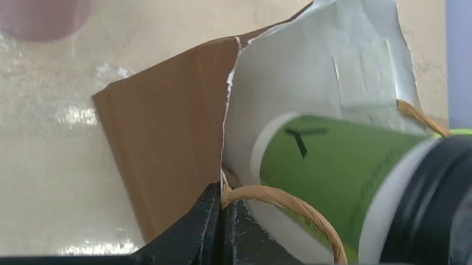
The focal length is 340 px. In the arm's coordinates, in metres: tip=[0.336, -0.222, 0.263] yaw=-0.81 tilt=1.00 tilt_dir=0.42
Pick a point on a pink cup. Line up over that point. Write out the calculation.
Pink cup: at (38, 2)
Going straight down, the gripper lands at: (225, 194)
Offset right in the image ~ -0.085 m
Offset up in the image ~ 0.130 m
Image right, in the arm's axes = (cos(yaw), sin(yaw)) = (cos(-0.81), sin(-0.81)) = (0.689, -0.724)
Image up, in the arm's axes = (-sin(yaw), cos(yaw)) = (0.724, 0.689)
Move = offset right * image right + offset up * image up = -0.085 * (0.689, -0.724) + 0.130 * (0.724, 0.689) = (0.036, 0.151) m
New position = tip + move = (0.336, -0.222) + (0.036, 0.151) = (0.372, -0.071) m
Distance to move = sqrt(0.036**2 + 0.151**2) = 0.155 m
Lined up before moving (within 0.02 m)? 0.155 >= 0.02, so no
